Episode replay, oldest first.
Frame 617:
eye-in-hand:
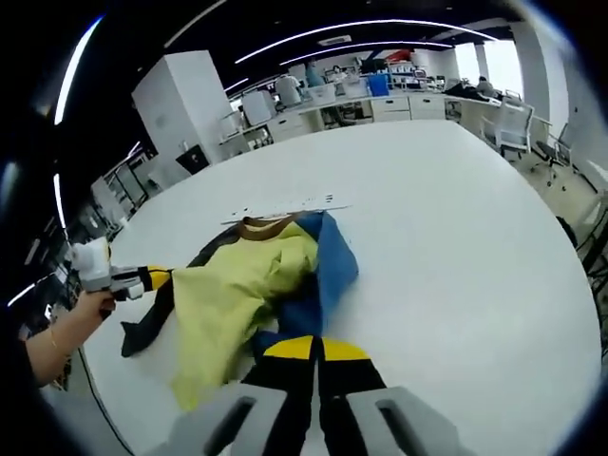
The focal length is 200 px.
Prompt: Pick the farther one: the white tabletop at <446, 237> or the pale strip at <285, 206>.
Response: The pale strip is deeper.

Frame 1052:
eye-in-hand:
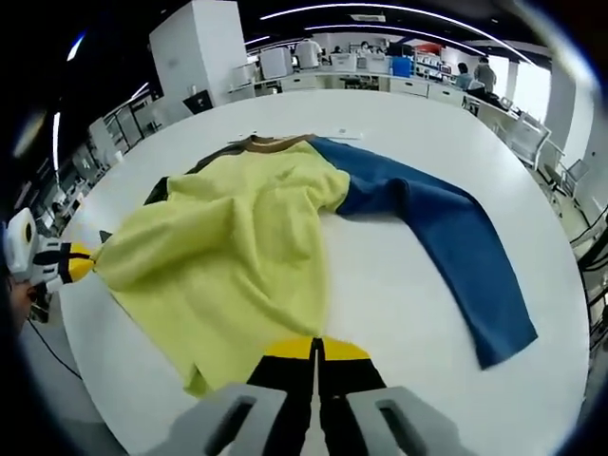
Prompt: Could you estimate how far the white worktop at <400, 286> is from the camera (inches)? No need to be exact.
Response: 6in.

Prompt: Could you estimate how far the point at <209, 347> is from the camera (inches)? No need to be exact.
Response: That's 5in.

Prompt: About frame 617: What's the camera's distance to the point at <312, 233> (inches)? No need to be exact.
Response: It's 12in away.

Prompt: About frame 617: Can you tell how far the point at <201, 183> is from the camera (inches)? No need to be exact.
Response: That's 32in.

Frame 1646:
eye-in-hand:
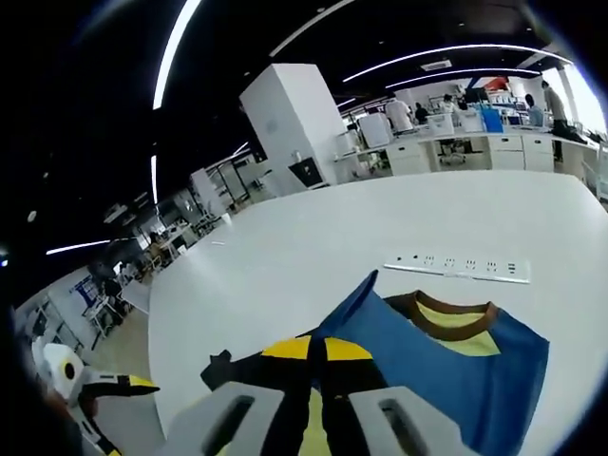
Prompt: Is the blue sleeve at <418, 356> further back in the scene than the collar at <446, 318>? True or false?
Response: False.

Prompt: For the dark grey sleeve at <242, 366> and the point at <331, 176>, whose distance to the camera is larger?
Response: My answer is the point at <331, 176>.

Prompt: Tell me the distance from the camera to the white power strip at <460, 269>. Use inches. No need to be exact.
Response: Roughly 11in from the viewpoint.

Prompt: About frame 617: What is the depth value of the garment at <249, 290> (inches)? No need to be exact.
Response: About 8in.

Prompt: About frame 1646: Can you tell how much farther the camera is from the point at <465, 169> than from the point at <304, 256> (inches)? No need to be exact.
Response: Close to 74in.

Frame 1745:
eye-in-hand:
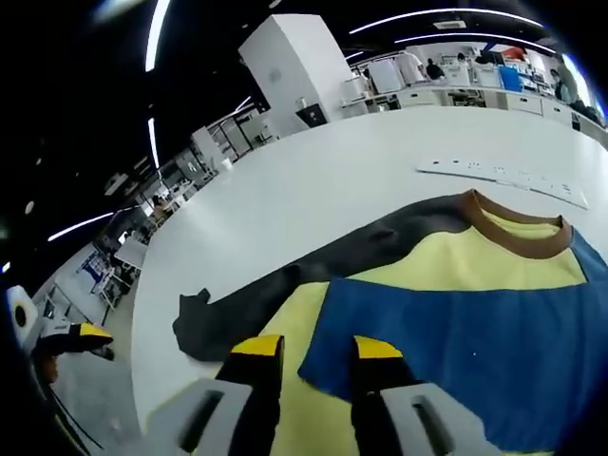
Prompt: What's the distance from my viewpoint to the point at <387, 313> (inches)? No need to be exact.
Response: Estimated at 5in.

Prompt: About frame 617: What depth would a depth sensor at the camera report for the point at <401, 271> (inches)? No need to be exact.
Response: Estimated at 9in.

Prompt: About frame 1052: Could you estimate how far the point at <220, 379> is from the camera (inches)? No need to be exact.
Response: Somewhere near 4in.

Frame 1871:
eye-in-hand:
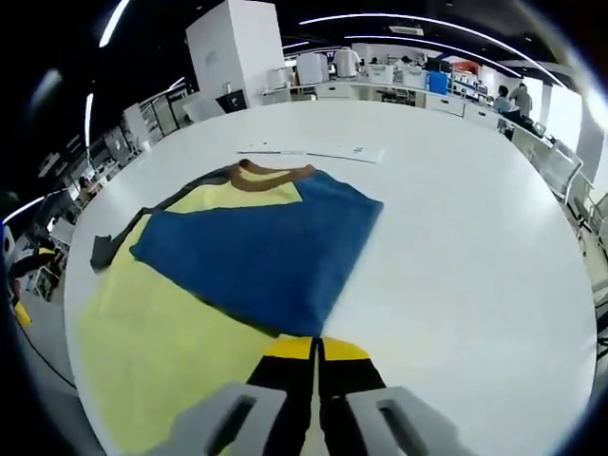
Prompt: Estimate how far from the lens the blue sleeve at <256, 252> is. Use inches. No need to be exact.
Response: 7in from the camera.

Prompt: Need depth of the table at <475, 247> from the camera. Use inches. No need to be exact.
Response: Roughly 6in from the viewpoint.

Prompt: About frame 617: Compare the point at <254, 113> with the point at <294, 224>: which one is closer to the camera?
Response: That's the point at <294, 224>.

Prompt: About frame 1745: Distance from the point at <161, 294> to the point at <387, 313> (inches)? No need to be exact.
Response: Straight line: 17in.

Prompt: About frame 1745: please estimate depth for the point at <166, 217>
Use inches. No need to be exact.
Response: Its depth is about 153in.

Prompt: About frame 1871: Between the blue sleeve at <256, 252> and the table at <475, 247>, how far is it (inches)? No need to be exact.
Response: Close to 9in.

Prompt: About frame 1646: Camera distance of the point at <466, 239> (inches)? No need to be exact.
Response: Approximately 13in.

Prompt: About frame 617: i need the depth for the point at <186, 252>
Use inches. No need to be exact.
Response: 16in or so.

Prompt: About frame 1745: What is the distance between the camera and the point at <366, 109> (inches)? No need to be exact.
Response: I'd say 89in.

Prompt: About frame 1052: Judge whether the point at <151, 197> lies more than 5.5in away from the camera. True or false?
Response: True.

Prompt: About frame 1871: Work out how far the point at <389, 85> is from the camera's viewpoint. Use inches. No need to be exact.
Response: Roughly 55in from the viewpoint.

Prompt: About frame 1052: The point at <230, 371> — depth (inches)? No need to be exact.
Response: Its depth is about 5in.

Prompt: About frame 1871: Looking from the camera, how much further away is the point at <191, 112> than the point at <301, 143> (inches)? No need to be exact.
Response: About 35in further away.

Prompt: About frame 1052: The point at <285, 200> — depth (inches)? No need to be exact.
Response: About 7in from the camera.

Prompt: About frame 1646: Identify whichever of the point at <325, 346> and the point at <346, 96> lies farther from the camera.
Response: The more distant is the point at <346, 96>.

